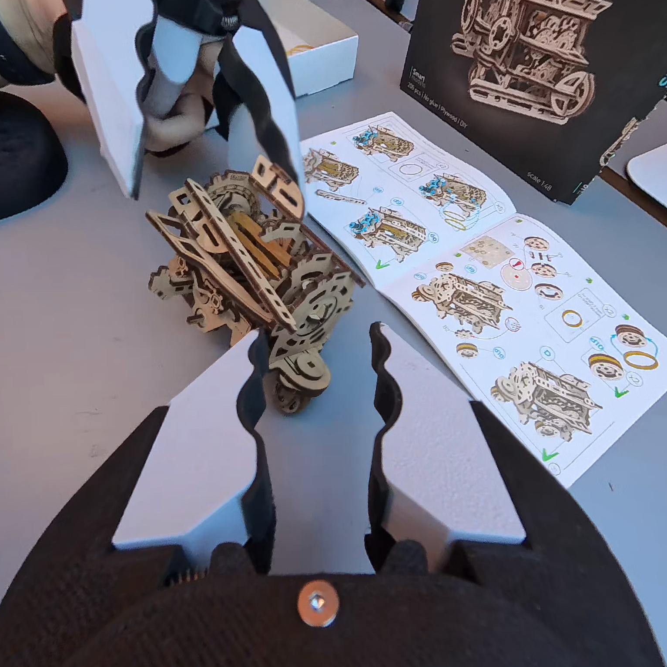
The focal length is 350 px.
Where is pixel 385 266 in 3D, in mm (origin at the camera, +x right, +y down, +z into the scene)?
(33, -43, 237)

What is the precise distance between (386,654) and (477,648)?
1.2cm

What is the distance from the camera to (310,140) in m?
0.306

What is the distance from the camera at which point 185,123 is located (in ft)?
0.760

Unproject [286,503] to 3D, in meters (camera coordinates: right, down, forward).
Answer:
(-0.023, 0.082, 0.161)

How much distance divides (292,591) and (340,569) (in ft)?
0.398

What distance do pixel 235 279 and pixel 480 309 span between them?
15.3 cm

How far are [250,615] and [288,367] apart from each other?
114 mm

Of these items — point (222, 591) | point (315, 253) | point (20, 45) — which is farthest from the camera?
point (20, 45)

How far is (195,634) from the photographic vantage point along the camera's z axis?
0.044 metres

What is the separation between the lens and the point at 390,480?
0.071m

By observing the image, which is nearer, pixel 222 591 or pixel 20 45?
pixel 222 591

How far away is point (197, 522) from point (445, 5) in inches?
15.12

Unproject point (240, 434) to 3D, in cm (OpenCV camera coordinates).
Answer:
(-2.2, 2.4, 8.1)

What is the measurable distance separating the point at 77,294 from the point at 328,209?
0.172 m

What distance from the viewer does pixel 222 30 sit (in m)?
0.200

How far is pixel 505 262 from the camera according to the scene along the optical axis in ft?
0.814

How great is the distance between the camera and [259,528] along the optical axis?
0.239 feet

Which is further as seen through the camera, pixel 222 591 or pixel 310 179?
pixel 310 179

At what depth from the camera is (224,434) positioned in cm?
8.1

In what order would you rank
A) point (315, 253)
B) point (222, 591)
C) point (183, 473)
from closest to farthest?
1. point (222, 591)
2. point (183, 473)
3. point (315, 253)

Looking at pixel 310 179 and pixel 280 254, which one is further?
pixel 310 179

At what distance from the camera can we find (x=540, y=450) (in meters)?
0.187
